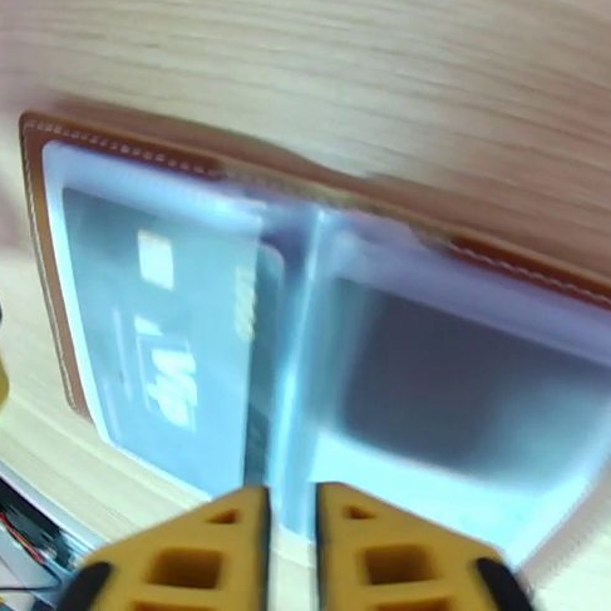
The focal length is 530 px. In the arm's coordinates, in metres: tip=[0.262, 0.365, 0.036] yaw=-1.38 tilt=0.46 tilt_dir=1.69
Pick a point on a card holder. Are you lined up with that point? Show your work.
Card holder: pixel (388, 350)
Where the gripper would land: (334, 442)
Offset right in the picture ≈ 0.008 m
Offset up in the picture ≈ 0.026 m
Picture right, in the arm's axes = (cos(yaw), sin(yaw)) = (cos(-1.38), sin(-1.38)) = (0.190, -0.982)
Picture up, in the arm's axes = (-sin(yaw), cos(yaw)) = (0.982, 0.190)
Move = offset right · picture right + offset up · picture up = 0.008 · (0.190, -0.982) + 0.026 · (0.982, 0.190) = (0.027, -0.003) m
Target = tip + move = (0.262, 0.365) + (0.027, -0.003) = (0.289, 0.362) m
Distance to move = √(0.027² + (-0.003)²) = 0.027 m
Lined up (within 0.02 m)? 0.027 ≥ 0.02, so no
